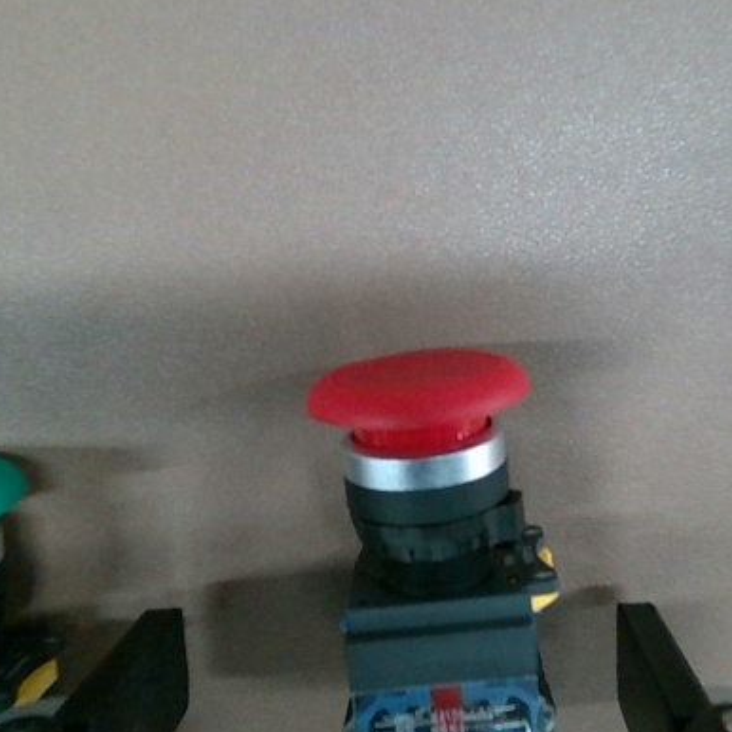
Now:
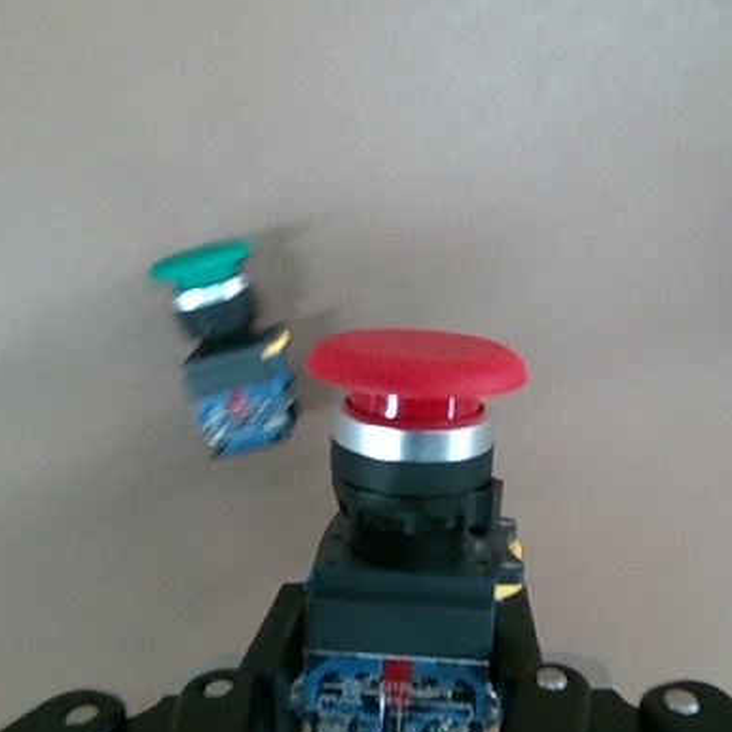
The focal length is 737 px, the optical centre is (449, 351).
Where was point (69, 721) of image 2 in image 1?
on the gripper
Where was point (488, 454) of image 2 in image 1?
moved
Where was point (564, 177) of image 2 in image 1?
[662, 485]
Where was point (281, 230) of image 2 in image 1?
[107, 460]
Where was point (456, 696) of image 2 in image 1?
moved
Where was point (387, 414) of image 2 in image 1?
moved
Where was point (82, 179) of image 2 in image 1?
out of view
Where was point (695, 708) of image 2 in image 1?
on the gripper
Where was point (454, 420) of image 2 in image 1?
moved
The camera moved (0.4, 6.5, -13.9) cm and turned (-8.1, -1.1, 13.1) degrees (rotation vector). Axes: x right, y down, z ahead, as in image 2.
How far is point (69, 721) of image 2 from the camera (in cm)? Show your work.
Same point in image 1: it moves with the camera, so can't triangulate
Estimated depth ≈ 10.5 cm
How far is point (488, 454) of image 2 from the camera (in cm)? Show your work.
Same point in image 1: it moved, so can't triangulate
Estimated depth ≈ 13.1 cm
